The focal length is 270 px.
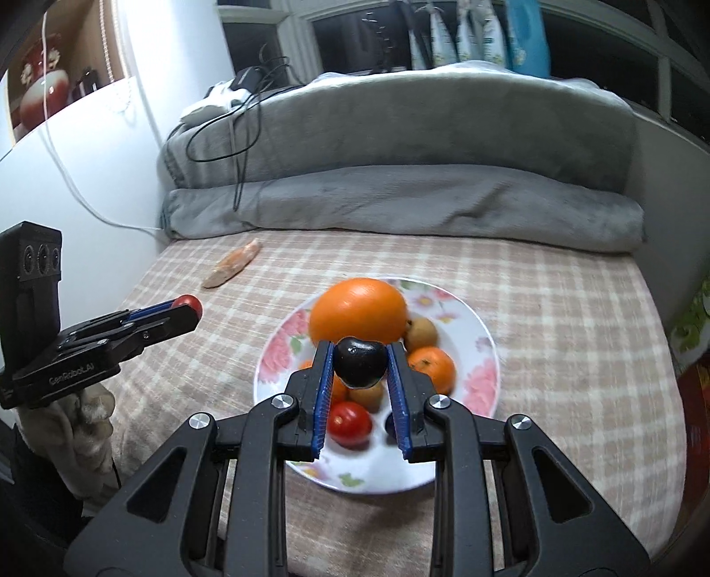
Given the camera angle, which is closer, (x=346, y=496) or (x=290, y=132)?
(x=346, y=496)

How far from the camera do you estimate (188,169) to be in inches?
17.54

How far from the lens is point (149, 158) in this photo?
41.3 cm

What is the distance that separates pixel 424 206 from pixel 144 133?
57.7cm

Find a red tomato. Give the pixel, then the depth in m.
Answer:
(349,424), 0.150 m

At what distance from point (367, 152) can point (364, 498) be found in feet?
1.232

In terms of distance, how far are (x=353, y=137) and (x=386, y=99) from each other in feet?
0.237

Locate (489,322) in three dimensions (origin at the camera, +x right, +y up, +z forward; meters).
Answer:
(0.120, -0.038, 0.226)

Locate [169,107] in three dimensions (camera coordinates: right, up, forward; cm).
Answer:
(-41.9, 38.8, 41.1)

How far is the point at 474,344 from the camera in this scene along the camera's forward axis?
184 mm

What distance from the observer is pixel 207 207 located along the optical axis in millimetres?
453

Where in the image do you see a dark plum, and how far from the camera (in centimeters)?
[360, 362], 11.2 centimeters

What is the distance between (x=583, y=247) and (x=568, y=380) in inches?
7.23

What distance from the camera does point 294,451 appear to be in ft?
0.212

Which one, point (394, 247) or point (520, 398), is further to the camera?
point (394, 247)

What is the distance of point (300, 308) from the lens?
237 millimetres

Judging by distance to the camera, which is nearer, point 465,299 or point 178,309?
point 178,309

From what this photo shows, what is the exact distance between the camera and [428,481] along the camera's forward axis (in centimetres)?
11.6

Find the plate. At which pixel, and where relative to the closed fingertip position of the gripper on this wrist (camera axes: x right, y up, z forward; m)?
[479, 329], offset (0.090, 0.000, 0.058)

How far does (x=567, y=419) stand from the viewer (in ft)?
0.460

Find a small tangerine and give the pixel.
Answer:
(433, 369)
